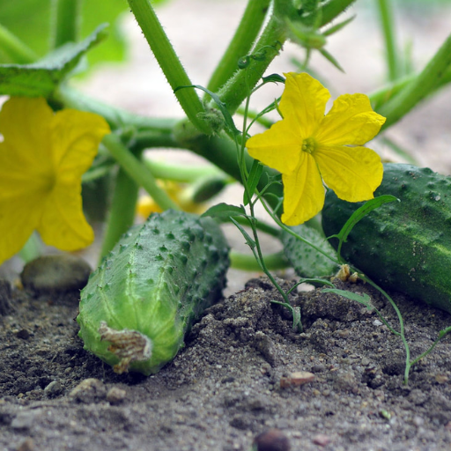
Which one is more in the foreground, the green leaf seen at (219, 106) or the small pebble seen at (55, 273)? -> The green leaf
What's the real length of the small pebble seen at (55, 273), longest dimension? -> 1 inch
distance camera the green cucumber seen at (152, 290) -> 10 inches
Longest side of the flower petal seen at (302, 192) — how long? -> 1 inch
